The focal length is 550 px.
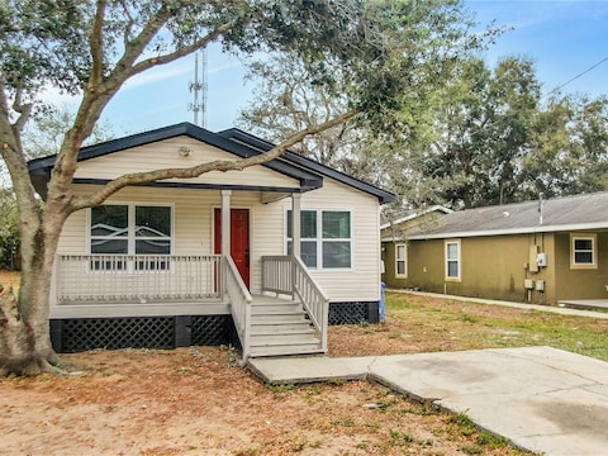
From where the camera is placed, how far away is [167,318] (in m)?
9.59

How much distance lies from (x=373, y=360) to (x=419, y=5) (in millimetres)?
5543

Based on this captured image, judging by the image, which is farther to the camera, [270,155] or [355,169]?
[355,169]

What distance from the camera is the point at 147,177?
312 inches

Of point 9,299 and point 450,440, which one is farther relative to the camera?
point 9,299

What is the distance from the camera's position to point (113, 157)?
926cm

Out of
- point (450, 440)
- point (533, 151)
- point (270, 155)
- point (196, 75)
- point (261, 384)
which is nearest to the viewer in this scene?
point (450, 440)

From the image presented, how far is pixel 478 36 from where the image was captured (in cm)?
890

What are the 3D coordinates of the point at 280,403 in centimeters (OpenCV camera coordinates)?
(-27, 201, 624)

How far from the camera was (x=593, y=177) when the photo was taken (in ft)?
100

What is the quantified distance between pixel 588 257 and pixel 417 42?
1101cm

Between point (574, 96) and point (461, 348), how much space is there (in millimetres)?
27314

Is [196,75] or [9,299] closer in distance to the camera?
[9,299]

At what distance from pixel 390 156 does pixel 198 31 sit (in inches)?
440

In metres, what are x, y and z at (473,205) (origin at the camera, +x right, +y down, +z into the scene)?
(10.37, -1.36, 33.57)

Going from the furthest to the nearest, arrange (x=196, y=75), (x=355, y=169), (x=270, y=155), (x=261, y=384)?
1. (x=355, y=169)
2. (x=196, y=75)
3. (x=270, y=155)
4. (x=261, y=384)

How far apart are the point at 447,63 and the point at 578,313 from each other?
8692 millimetres

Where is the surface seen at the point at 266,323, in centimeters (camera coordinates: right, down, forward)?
(-62, 158, 899)

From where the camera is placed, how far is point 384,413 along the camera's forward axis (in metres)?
5.83

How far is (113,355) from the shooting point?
346 inches

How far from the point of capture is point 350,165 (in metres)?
19.5

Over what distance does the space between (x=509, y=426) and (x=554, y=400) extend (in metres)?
1.15

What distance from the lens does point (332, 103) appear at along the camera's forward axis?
18.1 metres
